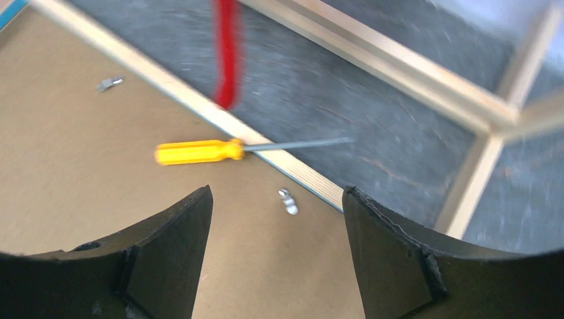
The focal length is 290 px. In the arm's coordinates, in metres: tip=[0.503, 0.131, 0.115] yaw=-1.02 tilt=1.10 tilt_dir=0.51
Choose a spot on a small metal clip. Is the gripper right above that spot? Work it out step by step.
Small metal clip: pixel (286, 197)
Going straight down, the gripper lands at: (270, 203)
Offset right in the picture ≈ 0.013 m
Offset up in the picture ≈ 0.005 m
Picture right, in the arm's axes = (cos(yaw), sin(yaw)) = (cos(-1.02), sin(-1.02)) = (0.523, -0.852)
Picture up, in the arm's axes = (-sin(yaw), cos(yaw)) = (0.852, 0.523)
Move = offset right × picture right + offset up × picture up = 0.013 × (0.523, -0.852) + 0.005 × (0.852, 0.523) = (0.011, -0.008) m
New position = tip + move = (0.503, 0.131) + (0.011, -0.008) = (0.514, 0.123) m
Distance to move = √(0.011² + (-0.008)²) = 0.014 m
Lined up (within 0.02 m)? 0.014 < 0.02, so yes
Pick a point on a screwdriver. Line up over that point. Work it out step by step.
Screwdriver: pixel (202, 151)
Going straight down, the gripper lands at: (270, 203)
Offset right in the picture ≈ -0.055 m
Offset up in the picture ≈ 0.040 m
Picture right, in the arm's axes = (cos(yaw), sin(yaw)) = (cos(-1.02), sin(-1.02)) = (0.523, -0.852)
Picture up, in the arm's axes = (-sin(yaw), cos(yaw)) = (0.852, 0.523)
Move = offset right × picture right + offset up × picture up = -0.055 × (0.523, -0.852) + 0.040 × (0.852, 0.523) = (0.005, 0.068) m
New position = tip + move = (0.503, 0.131) + (0.005, 0.068) = (0.508, 0.199) m
Distance to move = √(0.005² + 0.068²) = 0.068 m
Already lined up (within 0.02 m)? 0.068 ≥ 0.02, so no
